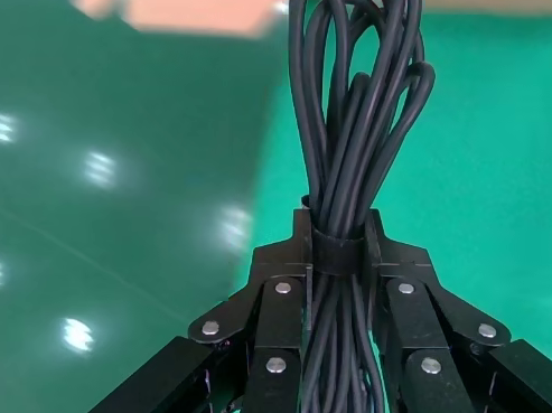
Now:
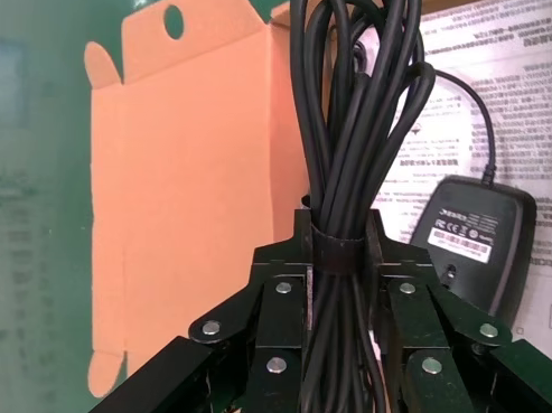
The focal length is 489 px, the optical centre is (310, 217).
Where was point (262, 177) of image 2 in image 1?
out of view
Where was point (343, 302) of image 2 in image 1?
moved
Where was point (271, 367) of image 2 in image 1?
on the gripper
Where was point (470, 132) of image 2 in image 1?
out of view
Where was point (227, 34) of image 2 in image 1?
out of view
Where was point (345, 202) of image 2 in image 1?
moved
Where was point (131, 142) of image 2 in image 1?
out of view
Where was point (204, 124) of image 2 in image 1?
out of view
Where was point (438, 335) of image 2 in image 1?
on the gripper
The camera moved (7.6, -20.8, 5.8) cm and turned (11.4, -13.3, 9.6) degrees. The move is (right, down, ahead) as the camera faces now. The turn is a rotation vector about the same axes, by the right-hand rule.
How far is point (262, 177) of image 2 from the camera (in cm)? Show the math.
In image 1: out of view, so can't triangulate
Estimated depth: about 31.1 cm
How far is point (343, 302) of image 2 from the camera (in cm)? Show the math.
In image 1: it moved, so can't triangulate
Estimated depth: about 15.3 cm
